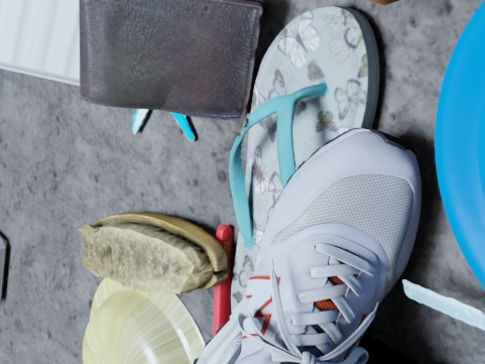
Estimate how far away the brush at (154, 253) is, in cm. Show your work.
Edges: (83, 255), (227, 255)
Actual span across the line of sight ≈ 11.6 cm
Span in the image = 227 - 83 = 144 px
Focal length ≈ 930 px
Distance = focal length · actual span / span in the image = 930 · 11.6 / 144 = 74.9 cm
